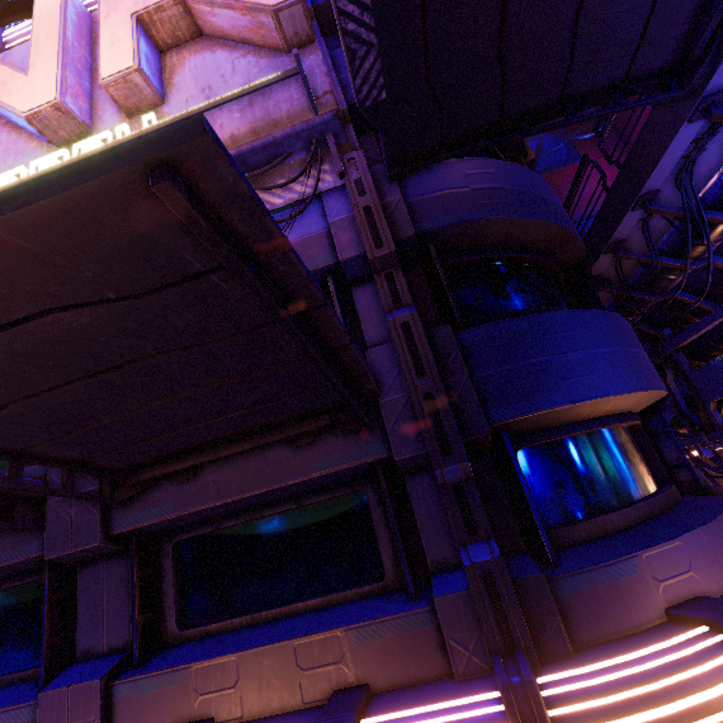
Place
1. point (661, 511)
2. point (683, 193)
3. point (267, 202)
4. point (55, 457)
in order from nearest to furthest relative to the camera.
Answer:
point (55, 457), point (661, 511), point (267, 202), point (683, 193)

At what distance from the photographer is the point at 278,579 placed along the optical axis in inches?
224

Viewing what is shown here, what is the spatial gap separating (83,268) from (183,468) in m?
4.00

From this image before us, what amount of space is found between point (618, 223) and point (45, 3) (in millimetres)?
11571

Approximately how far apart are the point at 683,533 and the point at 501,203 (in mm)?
4978

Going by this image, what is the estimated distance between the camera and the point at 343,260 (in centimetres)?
606

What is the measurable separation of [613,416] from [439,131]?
4.80m

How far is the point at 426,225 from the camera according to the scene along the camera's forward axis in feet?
20.1

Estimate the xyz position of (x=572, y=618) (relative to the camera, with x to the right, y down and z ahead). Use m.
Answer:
(2.19, 2.66, 4.33)

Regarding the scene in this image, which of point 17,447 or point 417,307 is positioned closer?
point 17,447

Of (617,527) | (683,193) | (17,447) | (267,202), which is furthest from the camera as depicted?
(683,193)

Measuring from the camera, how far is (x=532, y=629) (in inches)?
167

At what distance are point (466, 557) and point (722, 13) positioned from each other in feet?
22.4

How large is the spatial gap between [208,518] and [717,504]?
713cm

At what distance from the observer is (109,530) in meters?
5.65

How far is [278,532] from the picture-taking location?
588 centimetres

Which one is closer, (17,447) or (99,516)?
(17,447)

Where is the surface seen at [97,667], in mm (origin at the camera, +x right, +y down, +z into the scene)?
(-3376, 3894, 5257)

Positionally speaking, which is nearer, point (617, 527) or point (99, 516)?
point (617, 527)

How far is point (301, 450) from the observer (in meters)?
5.44

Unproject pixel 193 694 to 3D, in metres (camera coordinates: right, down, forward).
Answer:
(-1.96, 3.87, 4.83)

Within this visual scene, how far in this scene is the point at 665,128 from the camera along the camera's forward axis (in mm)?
6172

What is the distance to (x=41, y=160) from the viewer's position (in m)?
6.67
